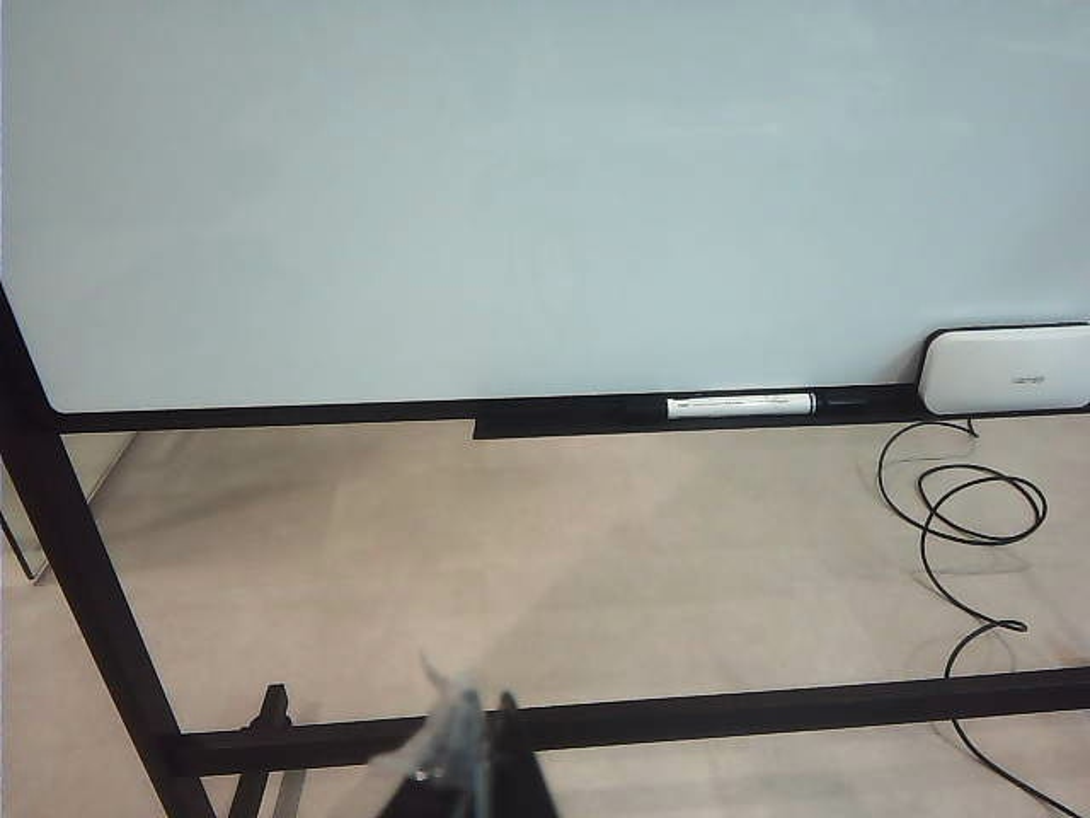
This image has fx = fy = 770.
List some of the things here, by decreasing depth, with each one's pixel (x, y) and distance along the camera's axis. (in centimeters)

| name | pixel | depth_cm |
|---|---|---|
| white marker | [782, 403] | 56.6 |
| white electronic device | [1017, 368] | 54.2 |
| whiteboard | [208, 203] | 47.9 |

